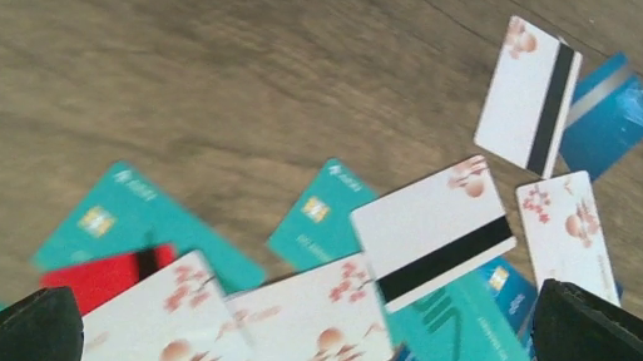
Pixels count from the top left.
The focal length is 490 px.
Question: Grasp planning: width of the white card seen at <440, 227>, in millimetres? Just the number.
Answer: 54

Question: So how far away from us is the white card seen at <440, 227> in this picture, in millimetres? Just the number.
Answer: 257

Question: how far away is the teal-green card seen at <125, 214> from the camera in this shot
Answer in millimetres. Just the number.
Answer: 213

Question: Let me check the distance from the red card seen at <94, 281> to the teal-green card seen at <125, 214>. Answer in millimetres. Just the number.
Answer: 30

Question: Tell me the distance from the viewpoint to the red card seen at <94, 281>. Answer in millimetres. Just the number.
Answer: 205

